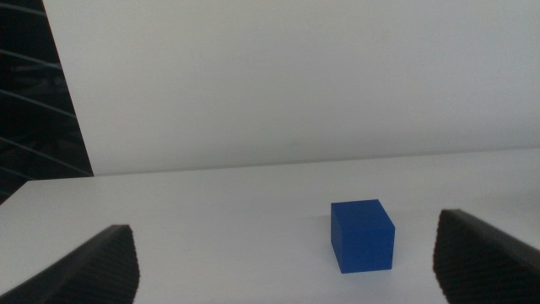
(1) Estimate the camera's range to the blue cube @ (363, 235). Answer in millimetres. No need to be exact. Just the number.
Solution: 355
(2) Determine the distance from the spot at pixel (140, 209) to the blue cube @ (363, 235). Answer in millimetres. No need to be exact. Just the number.
Solution: 298
(3) From the spot at pixel (505, 95), how far is the spot at pixel (62, 261) (millimetres)? No need to be exact. Just the number.
Solution: 679
(4) The spot at pixel (19, 209) is less than 300 millimeters from camera, true? Write 1 for yes and 0 for no.
Solution: 0
(5) How distant is the spot at pixel (524, 200) from the spot at pixel (472, 262) (millimetres)? No need to be exact. Just the number.
Solution: 453
(6) The spot at pixel (140, 209): less than 900 millimeters from camera? Write 1 for yes and 0 for no.
Solution: 1
